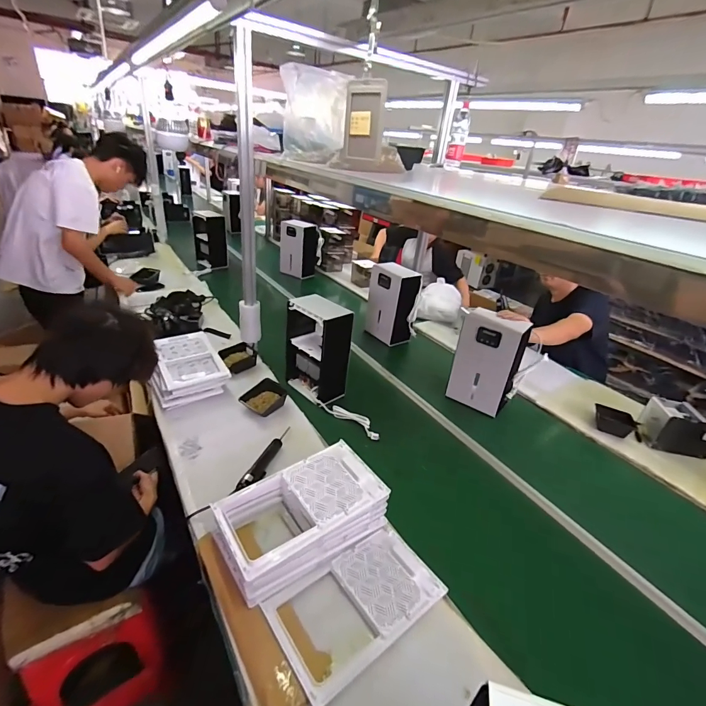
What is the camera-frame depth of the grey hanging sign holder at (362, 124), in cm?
57.5
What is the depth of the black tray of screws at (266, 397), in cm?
133.9
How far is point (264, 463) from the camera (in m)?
1.095
